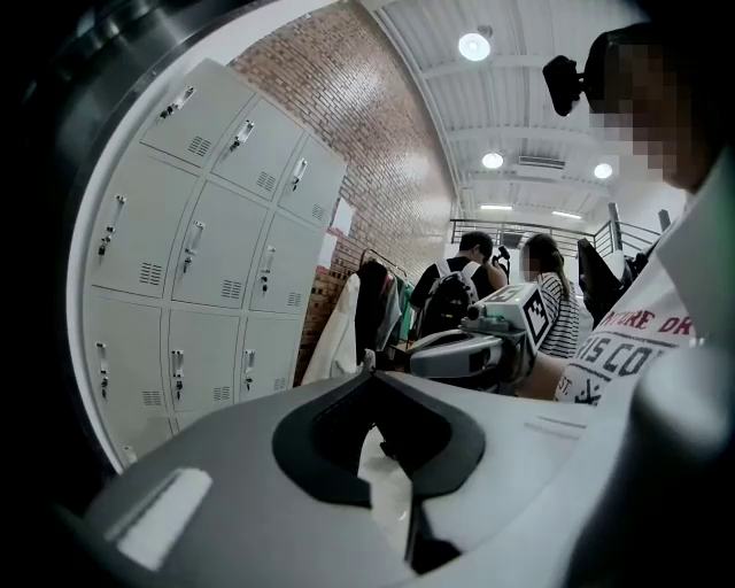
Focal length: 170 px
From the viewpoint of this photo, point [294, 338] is 82 centimeters away.
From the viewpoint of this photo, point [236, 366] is 59 centimeters away.
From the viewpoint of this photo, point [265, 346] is 70 centimeters away.
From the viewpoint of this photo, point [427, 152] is 274 centimeters away.
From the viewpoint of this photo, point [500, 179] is 365 centimeters away.
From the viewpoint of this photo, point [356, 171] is 151 centimeters away.
